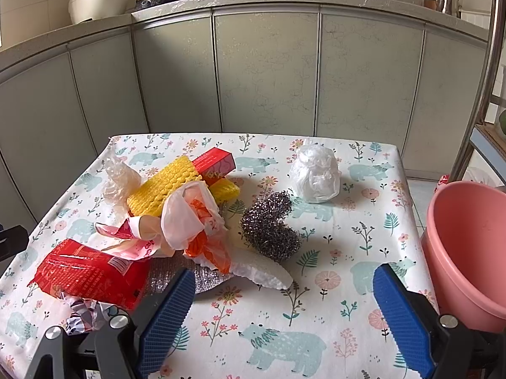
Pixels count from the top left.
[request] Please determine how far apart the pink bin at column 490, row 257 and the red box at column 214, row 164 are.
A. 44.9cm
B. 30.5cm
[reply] A
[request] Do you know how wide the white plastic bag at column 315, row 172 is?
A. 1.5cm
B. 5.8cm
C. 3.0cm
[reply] B
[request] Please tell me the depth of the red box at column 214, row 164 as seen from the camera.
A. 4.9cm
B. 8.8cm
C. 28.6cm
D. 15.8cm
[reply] C
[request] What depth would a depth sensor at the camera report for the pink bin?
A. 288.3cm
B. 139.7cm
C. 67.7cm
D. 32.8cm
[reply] D
